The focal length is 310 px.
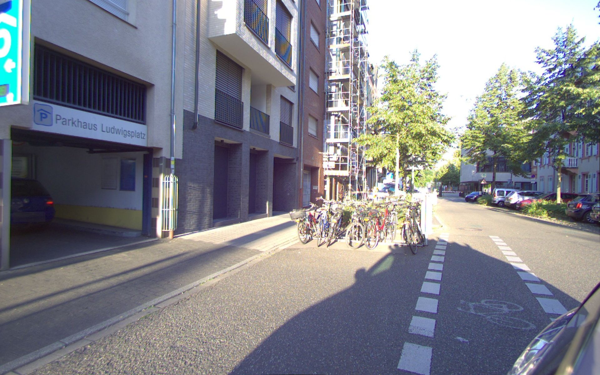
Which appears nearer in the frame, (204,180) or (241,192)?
(204,180)

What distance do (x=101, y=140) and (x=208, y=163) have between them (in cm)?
327

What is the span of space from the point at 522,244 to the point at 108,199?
11.4m

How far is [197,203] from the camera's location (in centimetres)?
923

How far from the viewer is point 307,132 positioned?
18.5 m

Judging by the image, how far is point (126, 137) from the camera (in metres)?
7.15

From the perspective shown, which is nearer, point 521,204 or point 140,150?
point 140,150

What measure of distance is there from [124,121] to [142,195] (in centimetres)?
219

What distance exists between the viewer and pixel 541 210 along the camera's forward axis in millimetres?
19302

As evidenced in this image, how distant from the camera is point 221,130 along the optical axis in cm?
1033

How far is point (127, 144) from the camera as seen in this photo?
7.47 m

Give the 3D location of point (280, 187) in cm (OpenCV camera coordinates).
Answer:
(-87, 17, 1728)

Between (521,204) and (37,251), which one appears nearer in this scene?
(37,251)

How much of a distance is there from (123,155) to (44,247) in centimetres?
307

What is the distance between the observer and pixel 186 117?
28.6ft

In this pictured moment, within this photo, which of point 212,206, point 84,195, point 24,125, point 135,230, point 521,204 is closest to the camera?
point 24,125

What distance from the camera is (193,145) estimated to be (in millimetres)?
9055

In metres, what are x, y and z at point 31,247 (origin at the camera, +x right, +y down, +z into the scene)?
(-5.52, 1.28, 6.48)

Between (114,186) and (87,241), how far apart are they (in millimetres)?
1997

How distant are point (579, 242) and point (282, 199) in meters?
12.3

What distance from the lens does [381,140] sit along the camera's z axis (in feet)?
40.0

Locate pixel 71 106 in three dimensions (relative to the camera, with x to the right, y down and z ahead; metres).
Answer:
(-5.30, -1.76, 7.31)

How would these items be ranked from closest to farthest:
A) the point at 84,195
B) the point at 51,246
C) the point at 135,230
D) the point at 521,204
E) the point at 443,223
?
the point at 51,246
the point at 135,230
the point at 84,195
the point at 443,223
the point at 521,204
